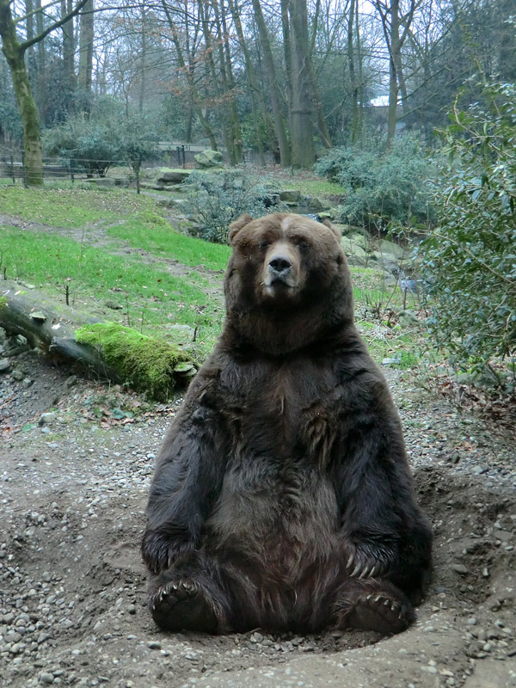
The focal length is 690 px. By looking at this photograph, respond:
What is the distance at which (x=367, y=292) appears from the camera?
43.7ft

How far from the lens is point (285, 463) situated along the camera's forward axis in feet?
14.4

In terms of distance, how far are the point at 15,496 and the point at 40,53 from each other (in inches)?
1461

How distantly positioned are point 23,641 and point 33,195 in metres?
21.6

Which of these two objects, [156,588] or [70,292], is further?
[70,292]

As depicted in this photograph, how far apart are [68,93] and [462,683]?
3883cm

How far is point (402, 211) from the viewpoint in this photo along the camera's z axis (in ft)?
71.6

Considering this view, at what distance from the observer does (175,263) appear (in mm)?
16656

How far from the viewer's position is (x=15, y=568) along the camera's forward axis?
515 centimetres

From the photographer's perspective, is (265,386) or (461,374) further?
(461,374)

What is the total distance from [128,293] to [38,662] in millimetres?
9239

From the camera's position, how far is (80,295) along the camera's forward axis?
38.7 feet

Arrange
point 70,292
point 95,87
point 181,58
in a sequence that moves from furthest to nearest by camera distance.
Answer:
point 95,87 → point 181,58 → point 70,292

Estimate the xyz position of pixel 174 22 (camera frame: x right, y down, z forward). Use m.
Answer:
(-3.75, -14.36, 30.62)

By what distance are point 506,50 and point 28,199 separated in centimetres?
1615

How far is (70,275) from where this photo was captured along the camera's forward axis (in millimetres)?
13242

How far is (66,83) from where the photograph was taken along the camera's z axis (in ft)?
122

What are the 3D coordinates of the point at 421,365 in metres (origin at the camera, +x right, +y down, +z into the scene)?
(2.00, 0.26, 8.36)

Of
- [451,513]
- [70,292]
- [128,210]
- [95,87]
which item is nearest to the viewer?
[451,513]

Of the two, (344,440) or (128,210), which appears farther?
(128,210)

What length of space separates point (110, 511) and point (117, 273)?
9075 mm

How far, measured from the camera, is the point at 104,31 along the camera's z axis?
124 feet

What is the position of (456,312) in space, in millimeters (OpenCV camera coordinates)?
(1710, -271, 5910)
